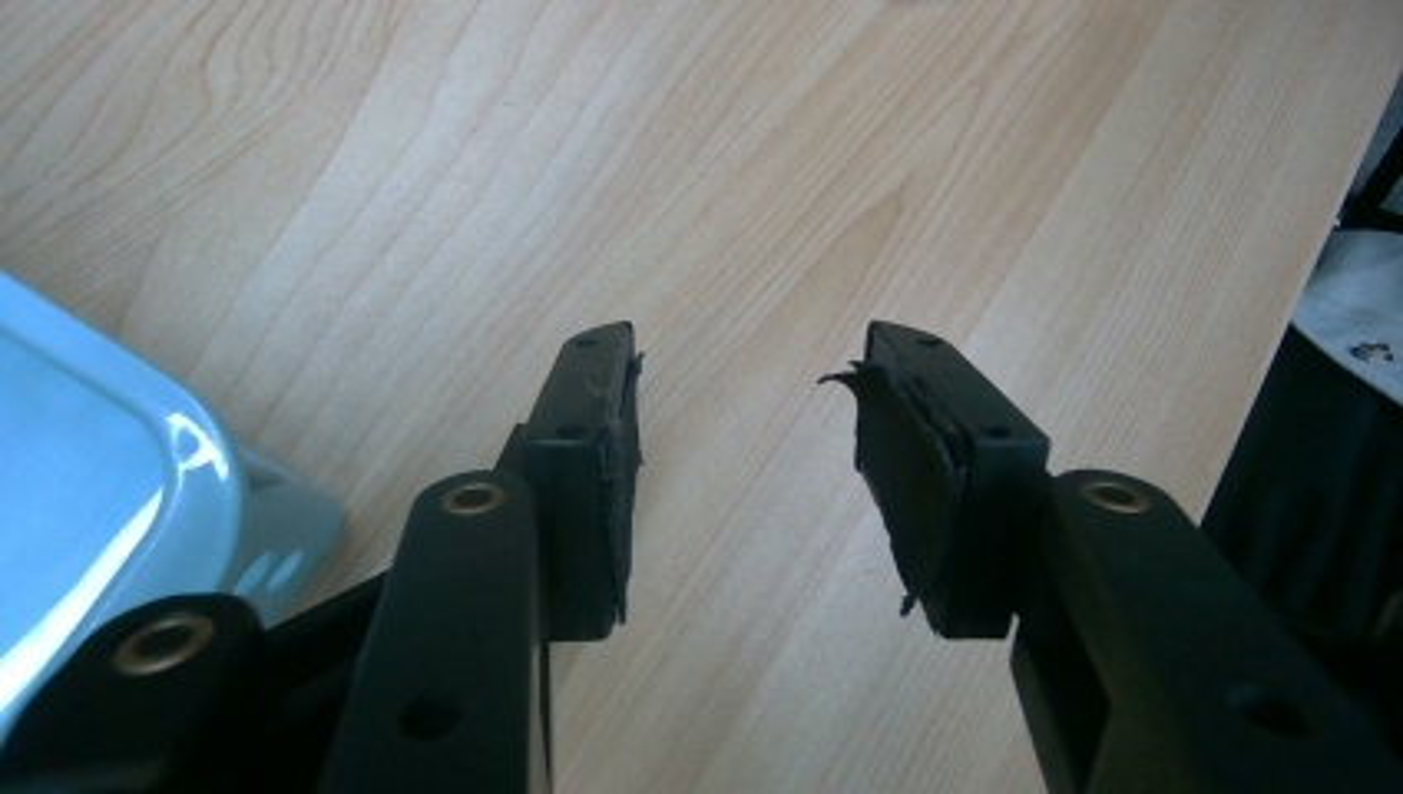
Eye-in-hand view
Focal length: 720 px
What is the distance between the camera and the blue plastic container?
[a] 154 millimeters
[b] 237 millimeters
[a] 154 millimeters
